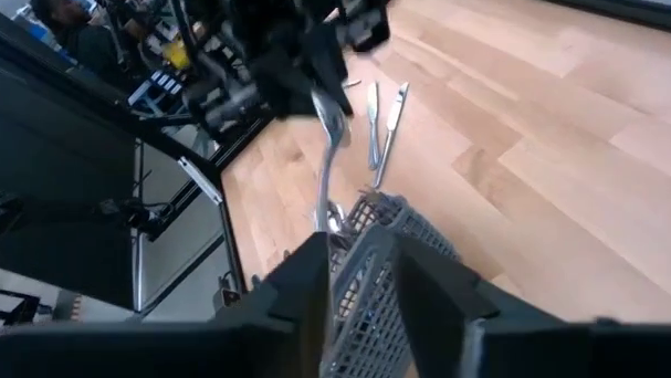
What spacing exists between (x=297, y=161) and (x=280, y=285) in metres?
0.713

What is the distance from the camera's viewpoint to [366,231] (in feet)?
1.024

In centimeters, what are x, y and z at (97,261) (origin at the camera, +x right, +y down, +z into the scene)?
(-172.1, 52.4, 255.1)

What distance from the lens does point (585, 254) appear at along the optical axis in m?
0.381

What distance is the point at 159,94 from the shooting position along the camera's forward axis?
87.34 inches

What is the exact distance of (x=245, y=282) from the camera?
69.9 centimetres

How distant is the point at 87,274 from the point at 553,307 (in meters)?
2.836

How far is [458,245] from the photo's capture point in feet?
1.544

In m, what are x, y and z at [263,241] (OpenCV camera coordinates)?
(-0.145, 0.105, 0.722)

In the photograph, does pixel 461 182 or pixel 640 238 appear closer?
pixel 640 238

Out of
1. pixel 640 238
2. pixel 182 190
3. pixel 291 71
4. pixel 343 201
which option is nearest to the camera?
pixel 291 71

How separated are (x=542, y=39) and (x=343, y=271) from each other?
0.480 meters

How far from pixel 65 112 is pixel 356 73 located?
3761 millimetres

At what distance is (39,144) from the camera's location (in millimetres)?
2960

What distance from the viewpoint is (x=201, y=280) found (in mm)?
2303

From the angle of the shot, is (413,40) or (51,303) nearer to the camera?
(413,40)

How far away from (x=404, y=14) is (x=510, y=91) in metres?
0.365

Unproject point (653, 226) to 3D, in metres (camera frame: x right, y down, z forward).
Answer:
(0.314, 0.037, 0.358)

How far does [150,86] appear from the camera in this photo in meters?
2.193

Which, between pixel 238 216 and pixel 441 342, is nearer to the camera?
pixel 441 342

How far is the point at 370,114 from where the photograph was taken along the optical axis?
698mm

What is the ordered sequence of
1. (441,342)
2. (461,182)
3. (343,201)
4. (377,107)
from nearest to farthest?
(441,342) → (461,182) → (343,201) → (377,107)

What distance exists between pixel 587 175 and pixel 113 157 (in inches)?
159.27
